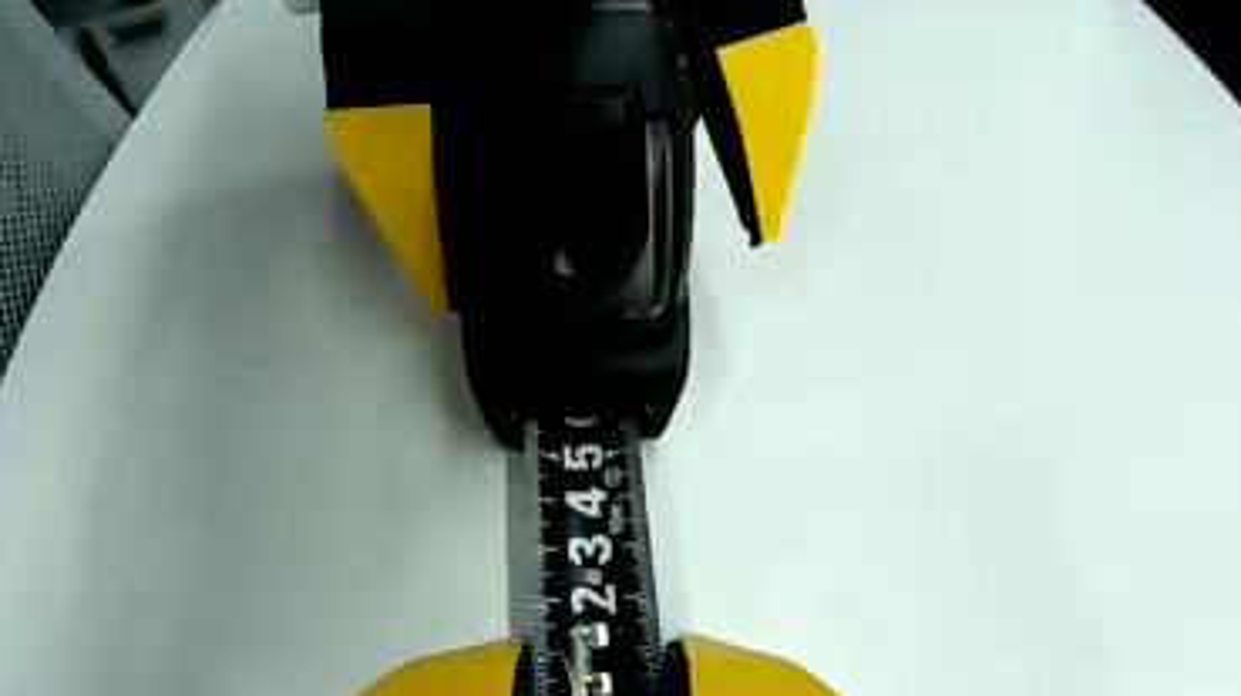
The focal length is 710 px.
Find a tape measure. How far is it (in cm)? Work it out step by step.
Position in the image: (586, 603)
Endpoints: (520, 577), (651, 563)
Size in pixels = sqrt((651 - 520)^2 + (577 - 563)^2) = 132 px
Actual size ≈ 2.4 cm
Distance from the camera = focal length * actual size / size in pixels = 710 * 2.4 / 132 = 12.9 cm
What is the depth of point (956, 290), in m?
0.18
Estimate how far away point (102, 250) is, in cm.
20.2
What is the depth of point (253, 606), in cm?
13.0
